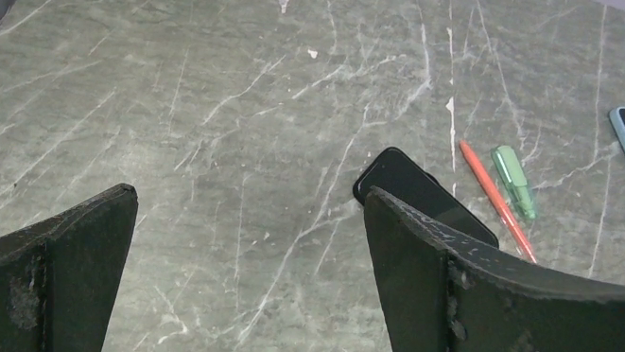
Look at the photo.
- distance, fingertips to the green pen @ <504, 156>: 41.5 cm
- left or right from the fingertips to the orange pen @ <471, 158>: right
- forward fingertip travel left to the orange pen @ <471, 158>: 19.5 cm
